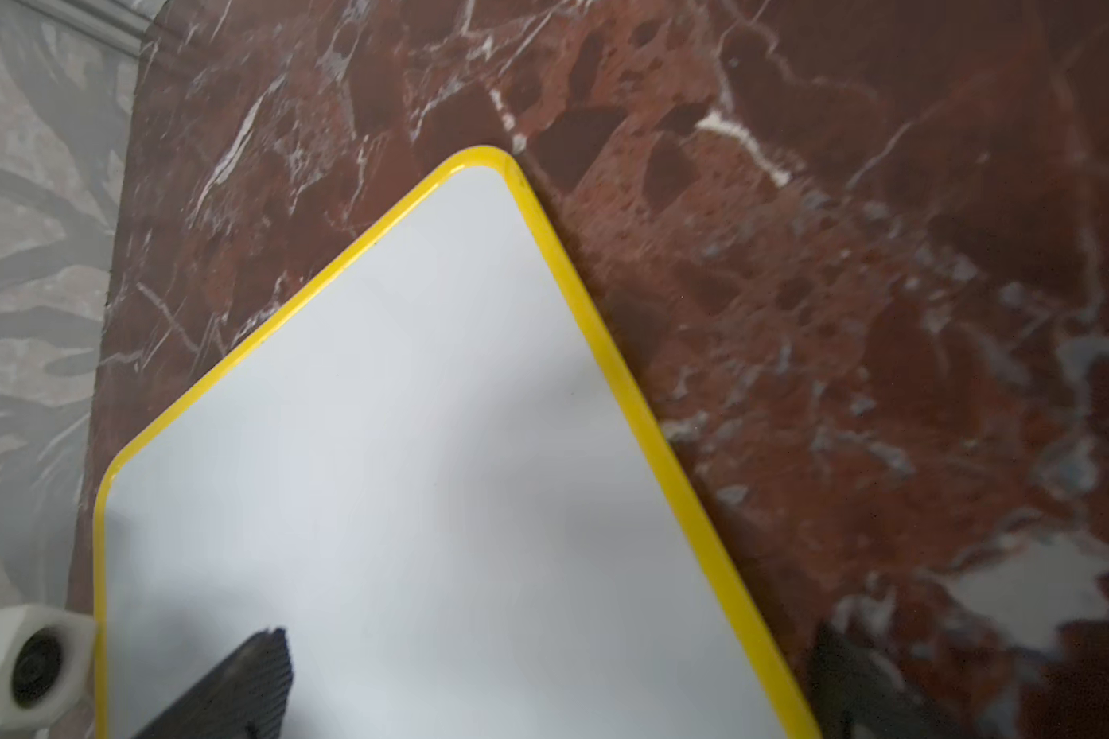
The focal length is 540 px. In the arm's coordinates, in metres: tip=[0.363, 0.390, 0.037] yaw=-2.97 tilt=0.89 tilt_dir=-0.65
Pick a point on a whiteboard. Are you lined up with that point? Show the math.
Whiteboard: pixel (413, 484)
Where the gripper would land if it went straight down: (618, 623)
Offset right in the image ≈ -0.061 m
Offset up in the image ≈ 0.023 m
Image right, in the arm's axes = (cos(yaw), sin(yaw)) = (cos(-2.97), sin(-2.97)) = (-0.985, -0.171)
Image up, in the arm's axes = (-sin(yaw), cos(yaw)) = (0.171, -0.985)
Move = offset right × image right + offset up × image up = -0.061 × (-0.985, -0.171) + 0.023 × (0.171, -0.985) = (0.064, -0.012) m
Target = tip + move = (0.363, 0.390) + (0.064, -0.012) = (0.427, 0.378) m
Length of the move = √(0.064² + (-0.012)²) = 0.065 m
Lined up (within 0.02 m)? 0.065 ≥ 0.02, so no
